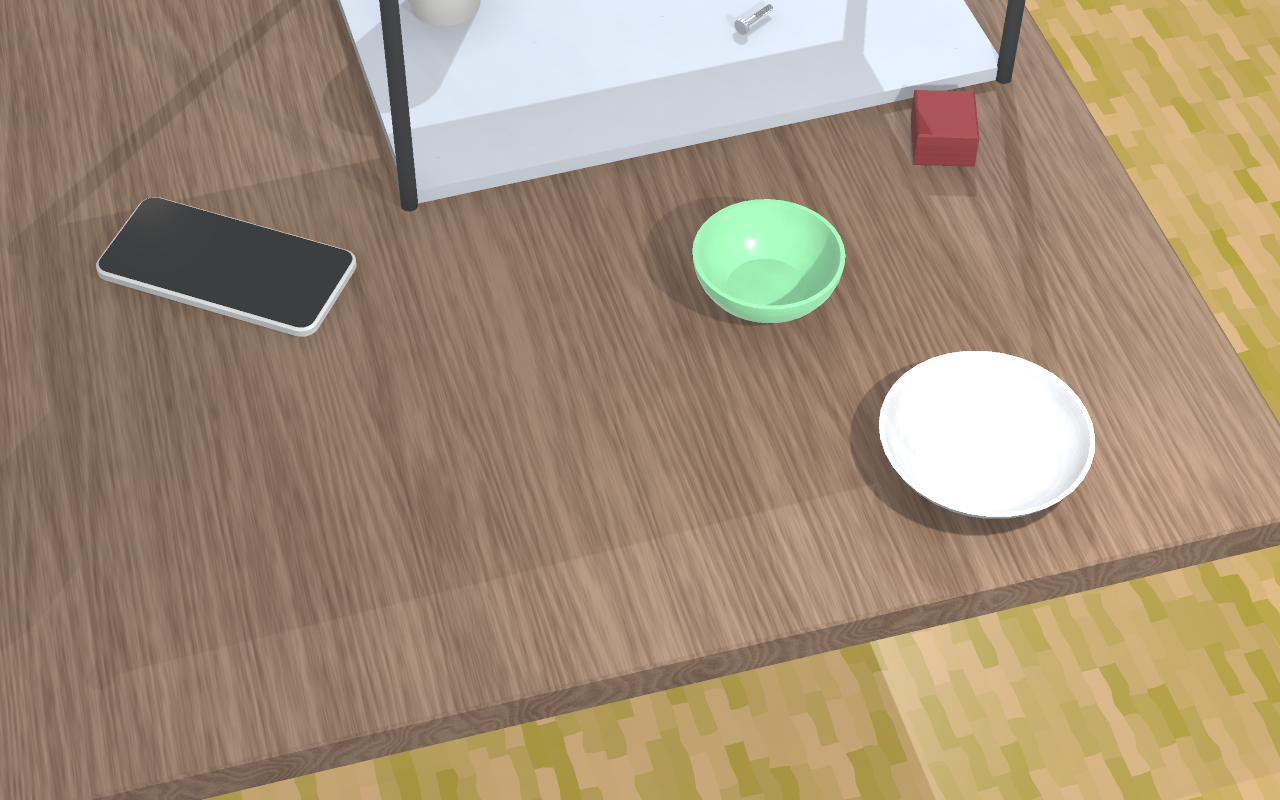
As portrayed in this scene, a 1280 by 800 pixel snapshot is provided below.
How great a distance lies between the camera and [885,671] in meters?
1.97

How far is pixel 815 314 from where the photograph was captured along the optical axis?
1.43 meters

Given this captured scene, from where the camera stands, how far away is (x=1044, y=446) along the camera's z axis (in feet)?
4.45

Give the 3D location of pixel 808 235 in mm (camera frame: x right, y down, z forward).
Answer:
(111, -108, 1450)

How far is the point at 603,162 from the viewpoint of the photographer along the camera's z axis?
1.52 metres

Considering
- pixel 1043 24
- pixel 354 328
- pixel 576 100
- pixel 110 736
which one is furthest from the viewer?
pixel 1043 24

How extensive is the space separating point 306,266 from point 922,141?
42.4cm

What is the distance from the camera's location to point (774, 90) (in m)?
1.55

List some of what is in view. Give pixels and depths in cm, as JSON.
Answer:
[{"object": "bowl", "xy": [768, 260], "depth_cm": 145.9}, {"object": "phone", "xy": [227, 266], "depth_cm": 144.6}]

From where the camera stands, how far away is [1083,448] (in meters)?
1.33

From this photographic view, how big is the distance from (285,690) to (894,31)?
67.6cm

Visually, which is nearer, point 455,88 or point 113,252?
point 113,252

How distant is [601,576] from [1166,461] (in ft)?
1.17

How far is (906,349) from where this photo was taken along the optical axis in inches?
55.67

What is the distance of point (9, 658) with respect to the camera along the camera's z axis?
1.26 meters

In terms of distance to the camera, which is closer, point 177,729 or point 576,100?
point 177,729

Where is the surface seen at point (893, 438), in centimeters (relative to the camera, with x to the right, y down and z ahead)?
(15.4, 2.3, 134.2)

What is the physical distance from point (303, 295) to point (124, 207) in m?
0.16
